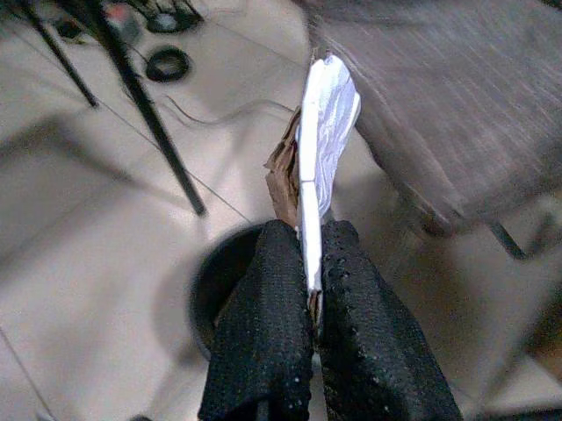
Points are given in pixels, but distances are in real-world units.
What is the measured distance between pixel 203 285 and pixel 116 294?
0.362m

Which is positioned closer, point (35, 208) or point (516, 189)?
point (516, 189)

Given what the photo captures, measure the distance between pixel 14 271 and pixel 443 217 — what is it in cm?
93.4

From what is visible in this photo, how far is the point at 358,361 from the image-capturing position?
0.058 metres

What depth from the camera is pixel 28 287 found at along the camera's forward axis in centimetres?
81.7

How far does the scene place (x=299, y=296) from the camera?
66 mm

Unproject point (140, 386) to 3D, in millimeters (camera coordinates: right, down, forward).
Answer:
(-270, 348, 685)

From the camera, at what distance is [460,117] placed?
43.9 cm

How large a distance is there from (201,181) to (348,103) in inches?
32.44

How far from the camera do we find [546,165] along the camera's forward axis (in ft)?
1.313

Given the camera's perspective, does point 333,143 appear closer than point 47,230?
Yes

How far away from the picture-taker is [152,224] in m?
0.870

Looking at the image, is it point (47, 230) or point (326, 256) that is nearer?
point (326, 256)

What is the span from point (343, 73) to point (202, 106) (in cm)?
101.2

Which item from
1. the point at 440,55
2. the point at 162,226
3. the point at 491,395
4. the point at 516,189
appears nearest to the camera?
the point at 516,189

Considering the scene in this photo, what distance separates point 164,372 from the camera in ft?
2.281

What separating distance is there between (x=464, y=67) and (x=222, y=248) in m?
0.437

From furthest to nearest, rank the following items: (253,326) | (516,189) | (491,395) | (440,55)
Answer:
(491,395), (440,55), (516,189), (253,326)

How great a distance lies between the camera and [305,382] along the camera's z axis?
0.180ft

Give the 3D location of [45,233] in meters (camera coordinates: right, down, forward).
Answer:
(-0.586, 0.070, 0.884)

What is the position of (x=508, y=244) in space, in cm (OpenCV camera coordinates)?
(50.8, 8.7, 79.7)

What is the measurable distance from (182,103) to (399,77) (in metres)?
0.777

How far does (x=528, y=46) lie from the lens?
0.515 metres
